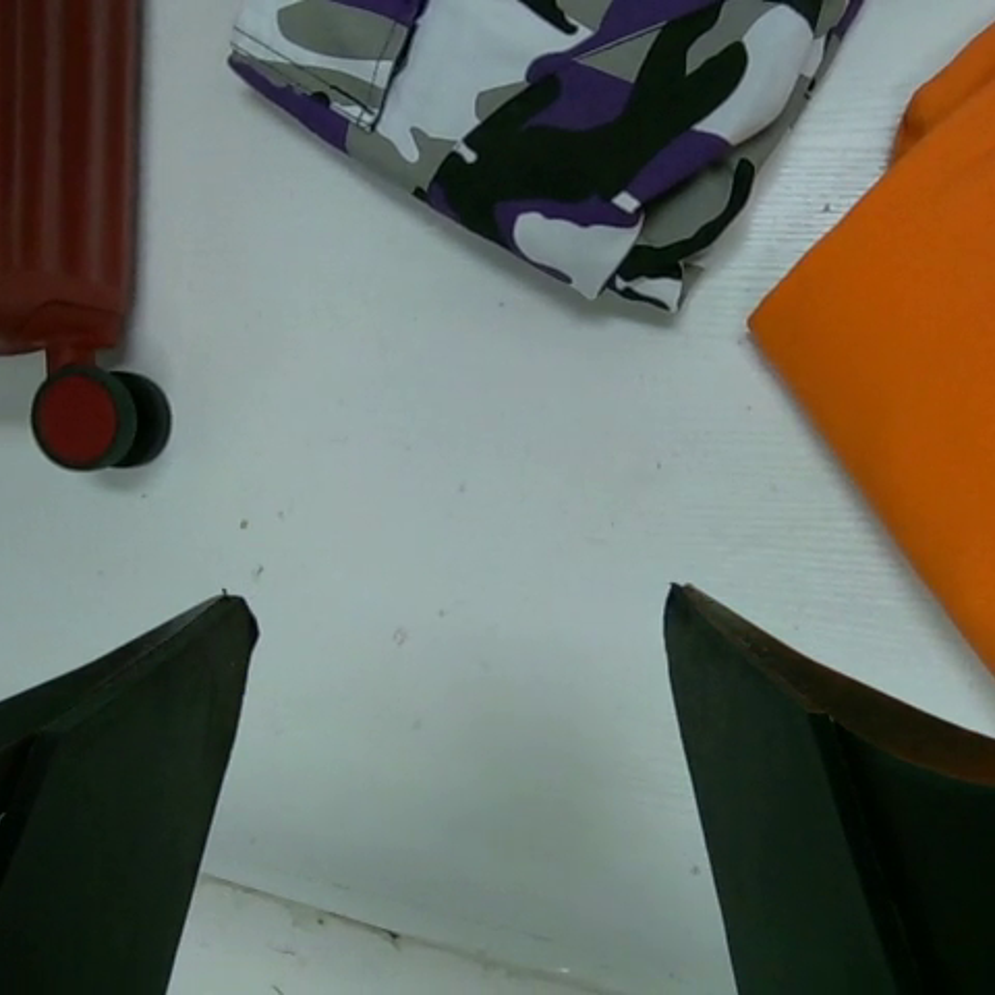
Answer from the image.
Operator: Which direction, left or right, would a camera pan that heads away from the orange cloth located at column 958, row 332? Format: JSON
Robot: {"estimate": "left"}
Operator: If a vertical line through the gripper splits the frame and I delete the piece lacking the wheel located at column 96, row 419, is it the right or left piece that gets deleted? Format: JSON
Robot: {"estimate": "right"}
